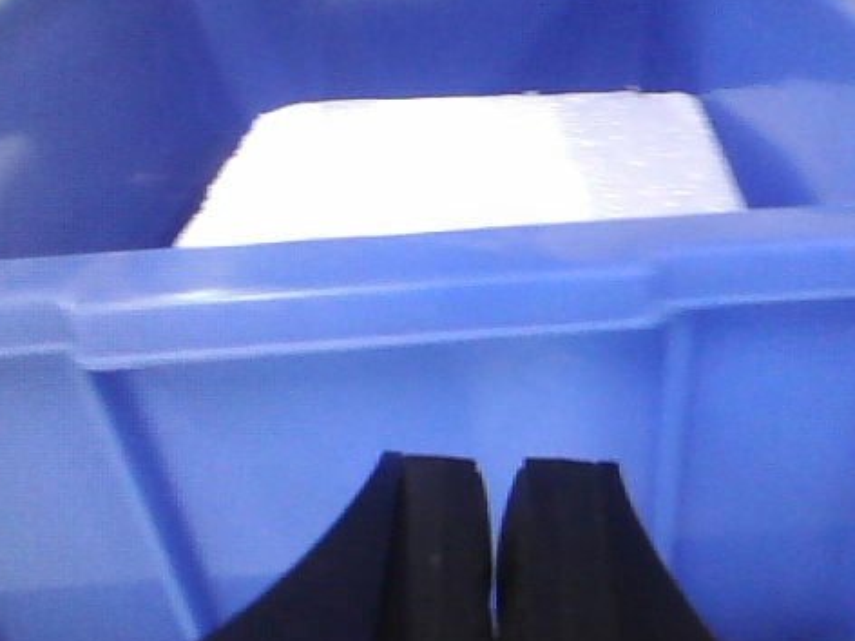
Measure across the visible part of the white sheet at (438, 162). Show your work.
Physical span ≈ 24.3 cm
Edges: (213, 177), (718, 145)
Apparent span = sqrt((718 - 213)^2 + (177 - 145)^2) = 506 px
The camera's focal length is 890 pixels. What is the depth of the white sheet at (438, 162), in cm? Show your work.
Distance from the camera = focal length * physical span / apparent span = 890 * 24.3 / 506 = 42.7 cm
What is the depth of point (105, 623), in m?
0.265
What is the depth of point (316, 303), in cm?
17.3
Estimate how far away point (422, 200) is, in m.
0.401
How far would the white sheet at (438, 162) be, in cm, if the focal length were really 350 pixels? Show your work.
Distance from the camera = focal length * physical span / apparent span = 350 * 24.3 / 506 = 16.8 cm
